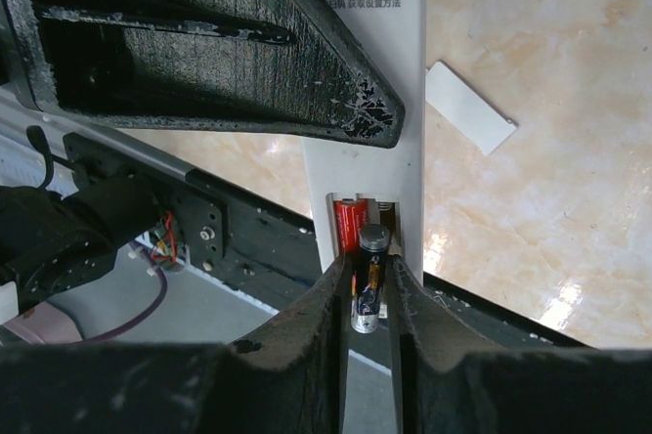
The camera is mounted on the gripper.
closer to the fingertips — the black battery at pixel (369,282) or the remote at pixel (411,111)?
the black battery
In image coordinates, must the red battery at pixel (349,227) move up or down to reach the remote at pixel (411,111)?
up
